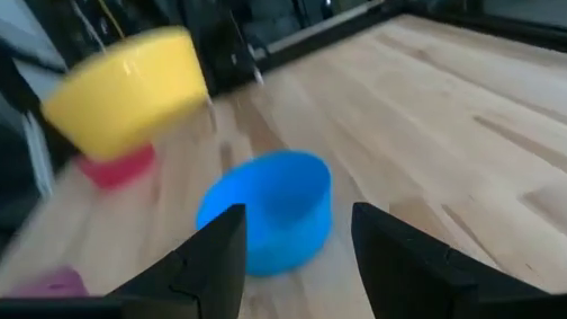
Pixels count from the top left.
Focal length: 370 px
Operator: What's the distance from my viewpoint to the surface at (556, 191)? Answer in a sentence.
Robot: The z-distance from the camera to the surface at (556, 191) is 26.8 centimetres.
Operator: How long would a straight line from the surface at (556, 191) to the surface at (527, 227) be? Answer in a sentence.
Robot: In the real scene, the surface at (556, 191) and the surface at (527, 227) are separated by 4.2 centimetres, point to point.
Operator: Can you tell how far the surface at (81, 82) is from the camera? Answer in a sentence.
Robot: In this image, the depth of the surface at (81, 82) is roughly 21.1 centimetres.
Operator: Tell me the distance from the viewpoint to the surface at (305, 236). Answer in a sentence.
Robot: Relative to the camera, the surface at (305, 236) sits at a depth of 27.0 centimetres.
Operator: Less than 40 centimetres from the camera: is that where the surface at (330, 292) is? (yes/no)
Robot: Yes.
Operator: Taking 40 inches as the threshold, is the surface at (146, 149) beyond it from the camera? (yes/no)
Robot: No.
